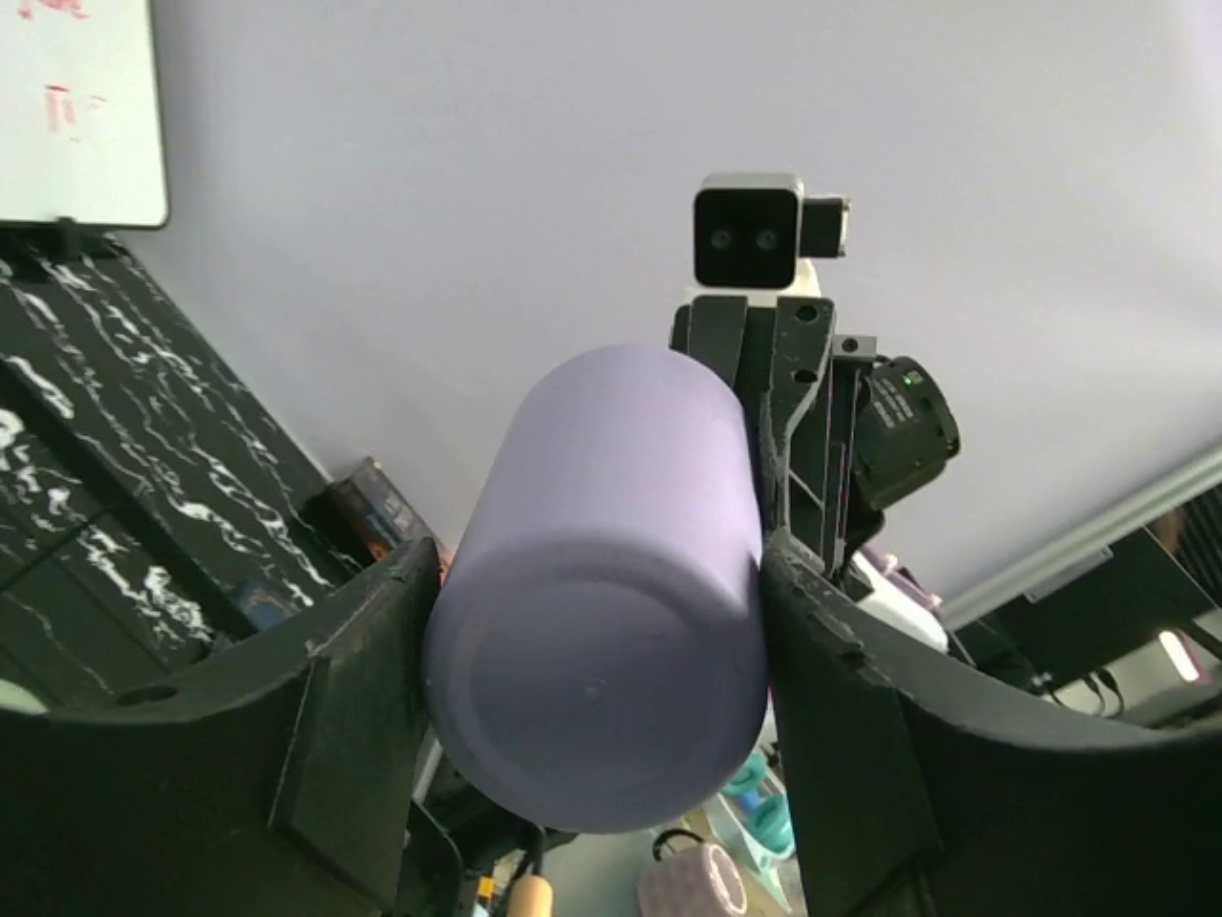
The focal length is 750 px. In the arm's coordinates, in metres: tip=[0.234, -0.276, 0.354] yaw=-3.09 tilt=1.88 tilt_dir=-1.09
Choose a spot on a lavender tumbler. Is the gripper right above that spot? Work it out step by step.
Lavender tumbler: at (596, 667)
Spot straight below the gripper: (604, 562)
Gap right in the picture ≈ 0.003 m
Gap up in the picture ≈ -0.029 m
Picture right, in the arm's axes = (cos(yaw), sin(yaw)) = (cos(-3.09), sin(-3.09)) = (-0.999, -0.052)
Picture up, in the arm's axes = (-sin(yaw), cos(yaw)) = (0.052, -0.999)
Move = gap right × picture right + gap up × picture up = 0.003 × (-0.999, -0.052) + (-0.029) × (0.052, -0.999) = (-0.005, 0.029) m
Goal = tip + move = (0.234, -0.276) + (-0.005, 0.029) = (0.229, -0.247) m
Length of the move = √((-0.005)² + 0.029²) = 0.029 m
Lined up (within 0.02 m)? 0.029 ≥ 0.02, so no
